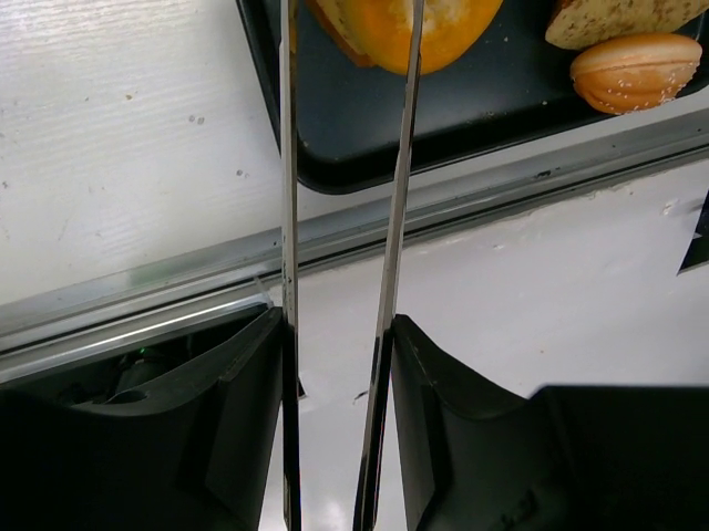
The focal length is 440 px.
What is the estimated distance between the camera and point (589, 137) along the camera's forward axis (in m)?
0.339

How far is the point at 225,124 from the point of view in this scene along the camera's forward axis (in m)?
0.263

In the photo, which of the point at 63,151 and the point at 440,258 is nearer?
the point at 63,151

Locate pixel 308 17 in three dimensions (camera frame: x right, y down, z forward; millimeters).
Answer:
(-26, -144, 245)

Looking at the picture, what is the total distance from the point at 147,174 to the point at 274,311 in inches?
6.87

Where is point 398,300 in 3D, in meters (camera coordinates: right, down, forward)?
(0.036, 0.025, 0.362)

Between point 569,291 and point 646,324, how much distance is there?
14.3 cm

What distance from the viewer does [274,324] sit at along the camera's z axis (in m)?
0.127

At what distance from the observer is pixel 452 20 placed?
0.211 metres

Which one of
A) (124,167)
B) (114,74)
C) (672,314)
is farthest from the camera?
(672,314)

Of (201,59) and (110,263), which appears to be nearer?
(201,59)

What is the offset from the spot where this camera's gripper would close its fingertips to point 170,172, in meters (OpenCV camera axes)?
(-0.108, -0.077, 0.118)

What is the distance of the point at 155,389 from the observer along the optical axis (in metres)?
0.078

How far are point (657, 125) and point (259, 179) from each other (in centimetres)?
32.4

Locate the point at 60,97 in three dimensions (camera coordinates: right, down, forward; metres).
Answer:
(-0.159, -0.093, 0.233)

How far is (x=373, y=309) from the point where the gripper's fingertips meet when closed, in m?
0.212

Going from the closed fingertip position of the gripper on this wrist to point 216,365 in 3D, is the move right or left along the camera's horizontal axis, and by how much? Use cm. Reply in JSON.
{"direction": "left", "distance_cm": 2.3}

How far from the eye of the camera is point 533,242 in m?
0.370

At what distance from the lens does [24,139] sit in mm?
238

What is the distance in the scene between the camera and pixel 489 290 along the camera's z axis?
385mm

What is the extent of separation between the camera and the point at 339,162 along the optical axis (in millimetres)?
291

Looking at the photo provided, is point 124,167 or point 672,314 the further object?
point 672,314

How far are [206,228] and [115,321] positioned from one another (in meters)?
0.099

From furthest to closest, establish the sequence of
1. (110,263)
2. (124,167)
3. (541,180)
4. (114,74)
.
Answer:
(541,180) → (110,263) → (124,167) → (114,74)

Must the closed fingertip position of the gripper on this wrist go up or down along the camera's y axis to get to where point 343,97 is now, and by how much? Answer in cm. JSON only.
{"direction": "up", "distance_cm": 12.5}

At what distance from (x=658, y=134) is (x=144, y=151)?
0.395m

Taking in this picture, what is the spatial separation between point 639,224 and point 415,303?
22.2cm
